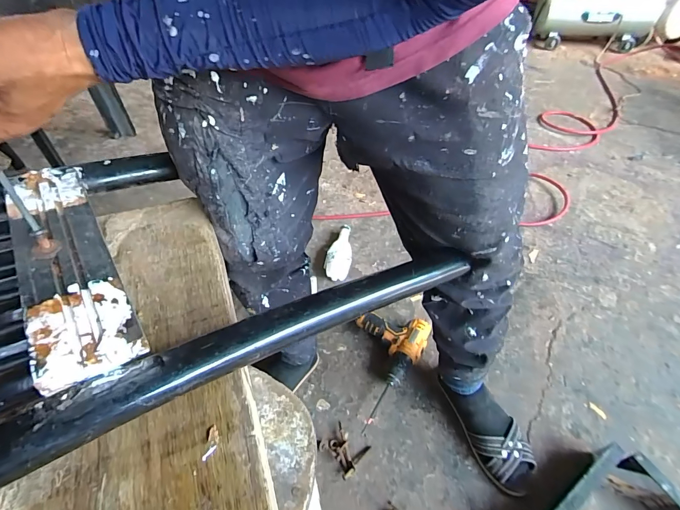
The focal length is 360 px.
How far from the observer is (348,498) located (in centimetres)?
68.3

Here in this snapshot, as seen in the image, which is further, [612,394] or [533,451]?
[612,394]

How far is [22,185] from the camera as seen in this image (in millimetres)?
392

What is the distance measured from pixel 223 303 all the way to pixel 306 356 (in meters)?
0.432

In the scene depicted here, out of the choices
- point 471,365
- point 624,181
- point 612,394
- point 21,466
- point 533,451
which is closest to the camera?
point 21,466

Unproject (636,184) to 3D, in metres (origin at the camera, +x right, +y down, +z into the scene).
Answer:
(1.168, -0.276, 1.432)

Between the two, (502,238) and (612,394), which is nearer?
(502,238)

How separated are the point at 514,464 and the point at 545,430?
0.445ft

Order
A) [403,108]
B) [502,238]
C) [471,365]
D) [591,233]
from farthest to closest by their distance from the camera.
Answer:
[591,233] > [471,365] > [502,238] > [403,108]

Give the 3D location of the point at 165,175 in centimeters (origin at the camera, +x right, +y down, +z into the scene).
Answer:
(-23.7, -10.9, 49.4)

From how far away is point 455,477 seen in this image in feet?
2.284

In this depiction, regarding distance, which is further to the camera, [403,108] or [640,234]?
[640,234]

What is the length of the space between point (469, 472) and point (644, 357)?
21.47 inches

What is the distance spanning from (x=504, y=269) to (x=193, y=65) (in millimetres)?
389

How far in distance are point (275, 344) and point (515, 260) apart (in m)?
0.308

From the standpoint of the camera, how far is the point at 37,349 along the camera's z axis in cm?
25.6

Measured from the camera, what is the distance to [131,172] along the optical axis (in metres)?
0.471

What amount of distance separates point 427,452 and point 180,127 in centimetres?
72.4

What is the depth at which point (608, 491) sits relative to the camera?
2.200 feet

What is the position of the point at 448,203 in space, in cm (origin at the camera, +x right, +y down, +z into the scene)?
(12.0, -5.7, 40.1)

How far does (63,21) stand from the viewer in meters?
0.249

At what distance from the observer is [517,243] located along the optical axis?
0.445m

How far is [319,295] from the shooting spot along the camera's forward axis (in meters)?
0.342
